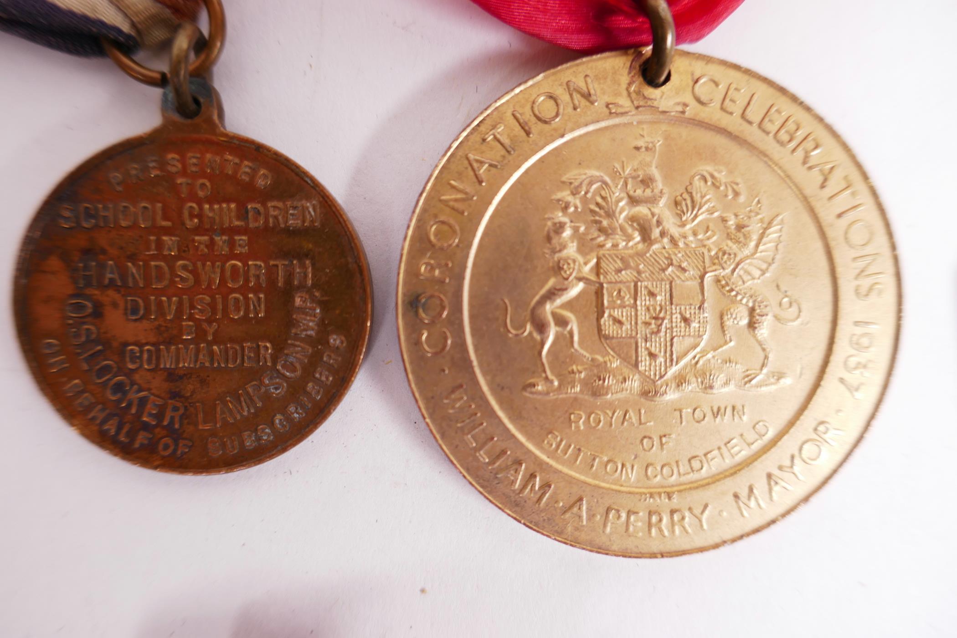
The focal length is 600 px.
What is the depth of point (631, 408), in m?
0.045
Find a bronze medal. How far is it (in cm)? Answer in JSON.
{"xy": [650, 305], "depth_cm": 4.5}
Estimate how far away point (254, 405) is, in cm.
4.5
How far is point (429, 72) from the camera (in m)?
0.047
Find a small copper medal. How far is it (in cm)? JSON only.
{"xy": [192, 296], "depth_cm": 4.5}
